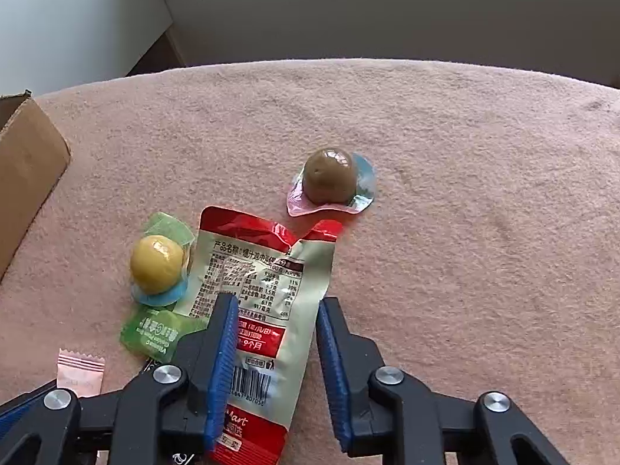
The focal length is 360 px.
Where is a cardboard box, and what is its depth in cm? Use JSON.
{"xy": [4, 156], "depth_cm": 18.5}
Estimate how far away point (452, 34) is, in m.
0.552
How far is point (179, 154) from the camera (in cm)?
21.5
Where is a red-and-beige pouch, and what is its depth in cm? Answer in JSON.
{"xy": [279, 273], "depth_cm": 13.0}
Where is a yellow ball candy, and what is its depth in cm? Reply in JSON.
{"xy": [158, 257], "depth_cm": 15.5}
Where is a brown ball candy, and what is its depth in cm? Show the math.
Position in the image: (328, 170)
Endpoints: (330, 147), (330, 203)
Size in the image = 203 - 147 = 56 px
True size ≈ 2.6 cm
Depth = focal length * true size / size in the image = 360 * 2.6 / 56 = 16.7 cm
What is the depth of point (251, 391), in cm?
11.3
